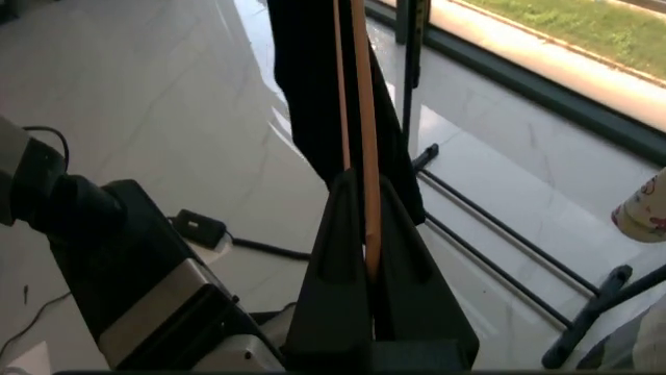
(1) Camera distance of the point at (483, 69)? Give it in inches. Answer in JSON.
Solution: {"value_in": 51.1}
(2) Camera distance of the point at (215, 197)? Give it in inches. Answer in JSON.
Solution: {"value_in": 47.4}
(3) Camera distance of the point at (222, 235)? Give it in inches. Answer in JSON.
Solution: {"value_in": 44.3}
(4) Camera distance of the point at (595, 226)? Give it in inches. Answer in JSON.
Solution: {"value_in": 36.7}
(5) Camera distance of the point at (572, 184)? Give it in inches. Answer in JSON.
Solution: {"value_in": 39.6}
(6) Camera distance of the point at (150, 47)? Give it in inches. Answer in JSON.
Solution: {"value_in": 70.8}
